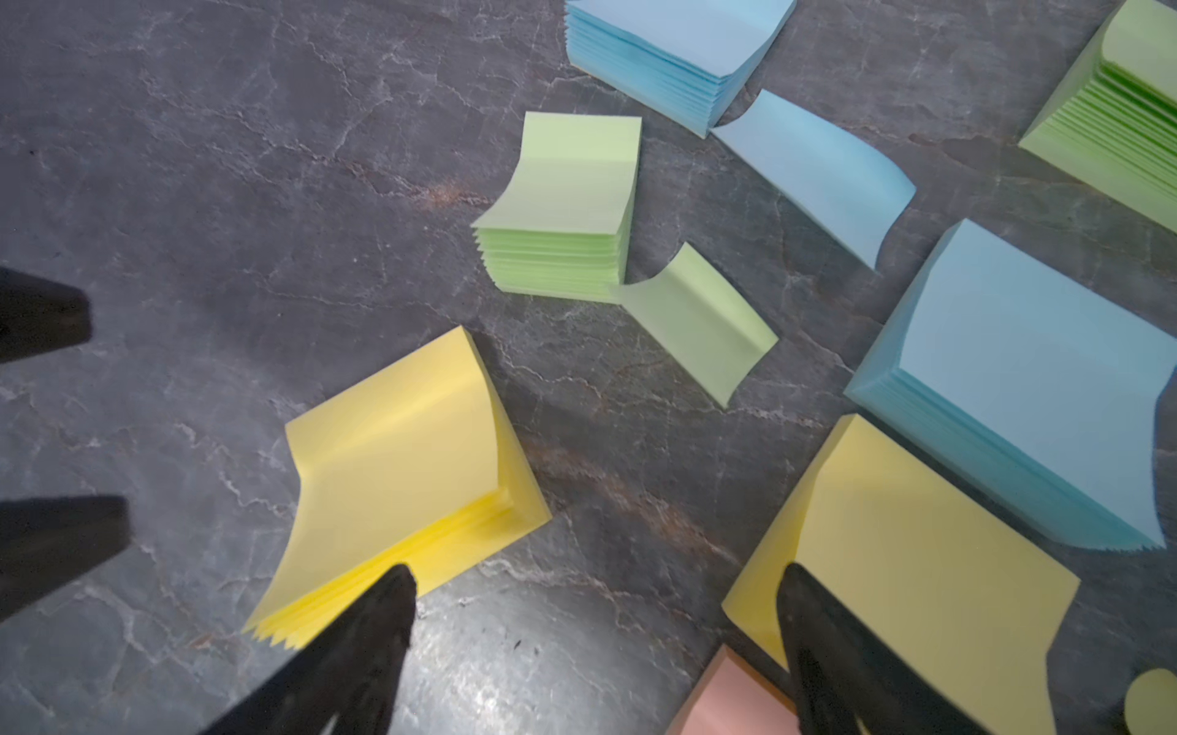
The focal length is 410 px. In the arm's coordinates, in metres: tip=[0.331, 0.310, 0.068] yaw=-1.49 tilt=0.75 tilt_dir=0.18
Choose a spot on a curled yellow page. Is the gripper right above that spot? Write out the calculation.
Curled yellow page: pixel (958, 593)
Spot straight below the gripper: (607, 554)
Error right in the image: about 0.107 m
Error up in the image: about -0.008 m
Image right, in the arm's axes = (cos(yaw), sin(yaw)) = (cos(-1.49), sin(-1.49)) = (0.081, -0.997)
Image up, in the arm's axes = (-sin(yaw), cos(yaw)) = (0.997, 0.081)
Move = error right * image right + error up * image up = 0.107 * (0.081, -0.997) + (-0.008) * (0.997, 0.081) = (0.001, -0.107) m
Target = tip + move = (0.331, 0.310) + (0.001, -0.107) = (0.332, 0.203) m
Distance to move = sqrt(0.001^2 + (-0.107)^2) = 0.107 m
Lined up (within 0.02 m)? 0.107 >= 0.02, so no
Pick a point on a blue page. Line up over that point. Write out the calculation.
Blue page: pixel (835, 177)
Spot straight below the gripper: (607, 554)
Error right in the image: about 0.093 m
Error up in the image: about 0.134 m
Image right, in the arm's axes = (cos(yaw), sin(yaw)) = (cos(-1.49), sin(-1.49)) = (0.081, -0.997)
Image up, in the arm's axes = (-sin(yaw), cos(yaw)) = (0.997, 0.081)
Move = error right * image right + error up * image up = 0.093 * (0.081, -0.997) + 0.134 * (0.997, 0.081) = (0.141, -0.082) m
Target = tip + move = (0.331, 0.310) + (0.141, -0.082) = (0.472, 0.228) m
Distance to move = sqrt(0.141^2 + (-0.082)^2) = 0.163 m
Lined up to begin with (within 0.02 m)? 0.163 >= 0.02, so no
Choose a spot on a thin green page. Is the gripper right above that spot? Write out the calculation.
Thin green page: pixel (688, 307)
Spot straight below the gripper: (607, 554)
Error right in the image: about 0.033 m
Error up in the image: about 0.086 m
Image right, in the arm's axes = (cos(yaw), sin(yaw)) = (cos(-1.49), sin(-1.49)) = (0.081, -0.997)
Image up, in the arm's axes = (-sin(yaw), cos(yaw)) = (0.997, 0.081)
Move = error right * image right + error up * image up = 0.033 * (0.081, -0.997) + 0.086 * (0.997, 0.081) = (0.088, -0.026) m
Target = tip + move = (0.331, 0.310) + (0.088, -0.026) = (0.419, 0.284) m
Distance to move = sqrt(0.088^2 + (-0.026)^2) = 0.092 m
Lined up (within 0.02 m)? 0.092 >= 0.02, so no
